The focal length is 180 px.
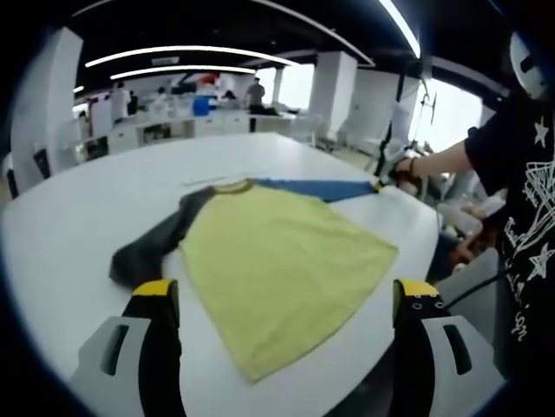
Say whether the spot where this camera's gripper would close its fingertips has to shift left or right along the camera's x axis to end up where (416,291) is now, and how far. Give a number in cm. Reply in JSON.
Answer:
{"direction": "right", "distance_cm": 8.0}

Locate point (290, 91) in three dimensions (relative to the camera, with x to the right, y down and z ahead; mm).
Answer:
(222, -3649, 5225)

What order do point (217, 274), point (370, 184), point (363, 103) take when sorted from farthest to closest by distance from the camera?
point (363, 103), point (370, 184), point (217, 274)

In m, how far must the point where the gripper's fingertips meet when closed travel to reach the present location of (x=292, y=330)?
0.13

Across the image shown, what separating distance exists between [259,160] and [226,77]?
250.28 inches

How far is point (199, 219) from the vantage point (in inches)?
13.90

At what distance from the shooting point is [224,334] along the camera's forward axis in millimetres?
178

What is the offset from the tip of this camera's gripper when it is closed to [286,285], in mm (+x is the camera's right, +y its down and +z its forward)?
(6, 73, 136)

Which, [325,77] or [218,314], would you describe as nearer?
[218,314]

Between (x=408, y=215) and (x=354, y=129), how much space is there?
4.91 meters

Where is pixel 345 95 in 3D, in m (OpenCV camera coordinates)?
(1.542, -2.701, 3.879)

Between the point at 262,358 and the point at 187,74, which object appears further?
the point at 187,74

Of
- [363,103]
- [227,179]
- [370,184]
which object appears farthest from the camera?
[363,103]

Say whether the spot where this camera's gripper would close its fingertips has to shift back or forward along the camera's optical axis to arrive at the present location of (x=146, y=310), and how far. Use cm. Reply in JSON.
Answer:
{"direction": "back", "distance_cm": 6.5}

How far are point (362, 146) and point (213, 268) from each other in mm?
5174

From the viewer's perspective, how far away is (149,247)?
0.25 metres

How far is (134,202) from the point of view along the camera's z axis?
1.207 ft

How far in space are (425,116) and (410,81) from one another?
1454 mm

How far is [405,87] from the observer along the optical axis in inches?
126.01

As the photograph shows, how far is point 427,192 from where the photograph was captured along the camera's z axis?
182.9cm

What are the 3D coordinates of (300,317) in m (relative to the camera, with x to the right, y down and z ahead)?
(0.022, 0.154, 0.215)

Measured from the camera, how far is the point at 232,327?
0.618ft

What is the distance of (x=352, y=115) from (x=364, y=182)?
484.7 cm

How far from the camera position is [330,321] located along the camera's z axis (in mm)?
213

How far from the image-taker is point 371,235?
0.39 metres

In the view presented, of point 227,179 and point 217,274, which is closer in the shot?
point 217,274

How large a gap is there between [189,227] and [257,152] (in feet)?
1.85
